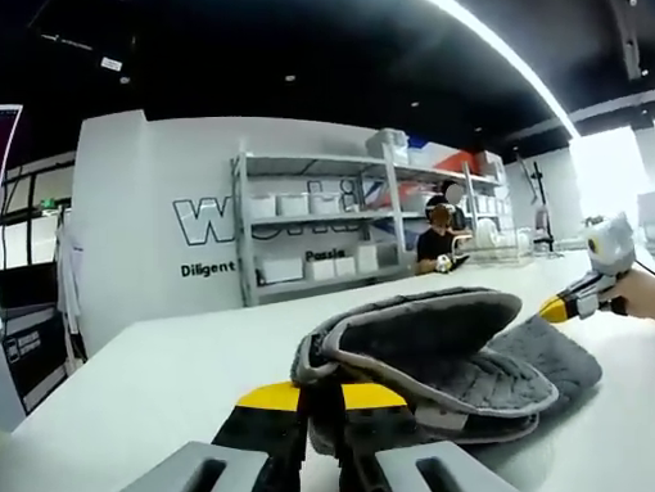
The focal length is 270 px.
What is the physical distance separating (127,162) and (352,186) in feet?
8.498

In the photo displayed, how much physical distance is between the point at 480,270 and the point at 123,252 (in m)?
2.765

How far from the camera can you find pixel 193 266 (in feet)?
7.948

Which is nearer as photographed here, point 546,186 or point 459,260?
point 459,260

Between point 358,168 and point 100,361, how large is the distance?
296.8 centimetres

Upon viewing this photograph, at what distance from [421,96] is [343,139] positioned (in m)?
1.196

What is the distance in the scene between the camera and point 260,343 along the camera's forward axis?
524 millimetres

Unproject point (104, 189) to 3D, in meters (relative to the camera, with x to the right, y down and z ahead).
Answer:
(-2.109, -0.576, 1.906)

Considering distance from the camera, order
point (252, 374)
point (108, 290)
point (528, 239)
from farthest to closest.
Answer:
point (108, 290)
point (528, 239)
point (252, 374)

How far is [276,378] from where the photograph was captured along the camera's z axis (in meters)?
0.344

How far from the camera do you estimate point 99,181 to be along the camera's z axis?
6.137ft

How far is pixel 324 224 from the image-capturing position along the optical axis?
308.5 cm

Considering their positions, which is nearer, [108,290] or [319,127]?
[108,290]

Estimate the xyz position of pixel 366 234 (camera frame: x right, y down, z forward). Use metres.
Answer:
(0.478, -0.143, 3.305)

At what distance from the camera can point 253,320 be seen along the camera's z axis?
29.78 inches

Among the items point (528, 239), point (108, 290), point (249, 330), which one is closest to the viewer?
point (249, 330)

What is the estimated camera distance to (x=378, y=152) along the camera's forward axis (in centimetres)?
306.9

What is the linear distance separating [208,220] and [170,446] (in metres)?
2.617

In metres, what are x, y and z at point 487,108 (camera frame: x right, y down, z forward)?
(2.443, -2.118, 3.236)

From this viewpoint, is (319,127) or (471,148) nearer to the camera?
(319,127)

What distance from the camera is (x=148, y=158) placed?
224.3 centimetres

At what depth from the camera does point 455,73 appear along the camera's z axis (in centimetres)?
249.3

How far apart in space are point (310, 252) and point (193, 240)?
1252mm
